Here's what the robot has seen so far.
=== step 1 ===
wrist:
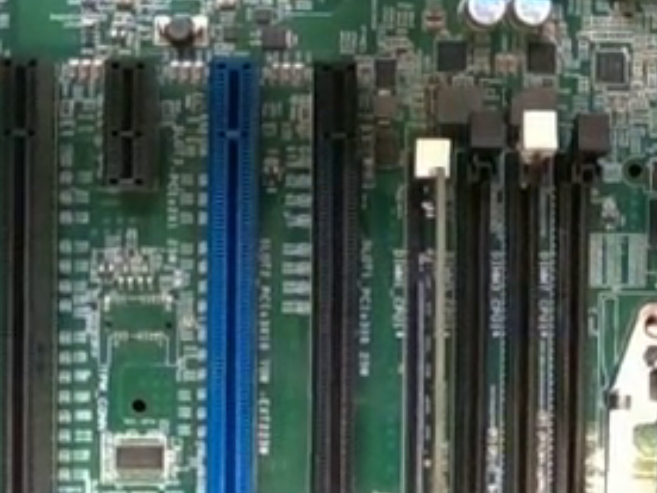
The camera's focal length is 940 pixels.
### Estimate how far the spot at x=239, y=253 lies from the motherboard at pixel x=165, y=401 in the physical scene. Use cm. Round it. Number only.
4

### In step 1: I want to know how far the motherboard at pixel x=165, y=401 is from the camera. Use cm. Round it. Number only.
20

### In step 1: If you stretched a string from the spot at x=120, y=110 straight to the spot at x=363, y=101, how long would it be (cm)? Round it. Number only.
5

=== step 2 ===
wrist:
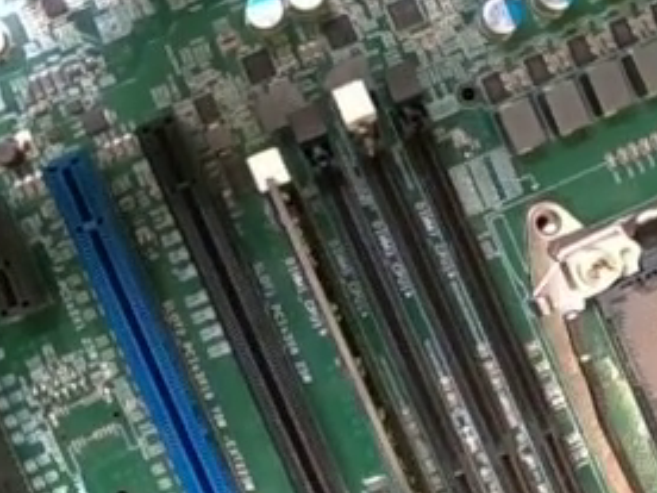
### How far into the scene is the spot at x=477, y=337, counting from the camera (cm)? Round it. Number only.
20

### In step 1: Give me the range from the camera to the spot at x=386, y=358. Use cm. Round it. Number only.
19

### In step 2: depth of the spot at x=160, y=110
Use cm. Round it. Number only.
20

